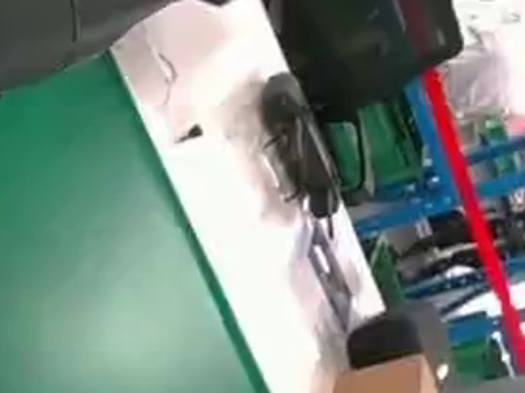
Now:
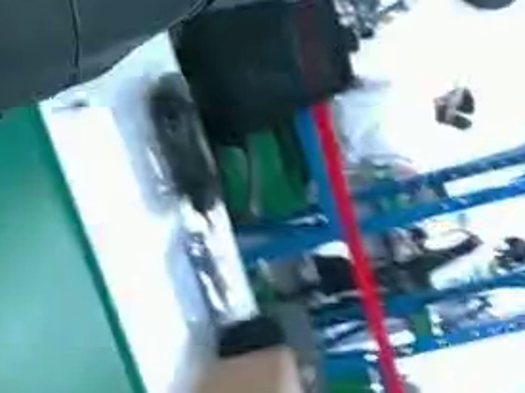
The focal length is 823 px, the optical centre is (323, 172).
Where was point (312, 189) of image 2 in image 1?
[424, 154]
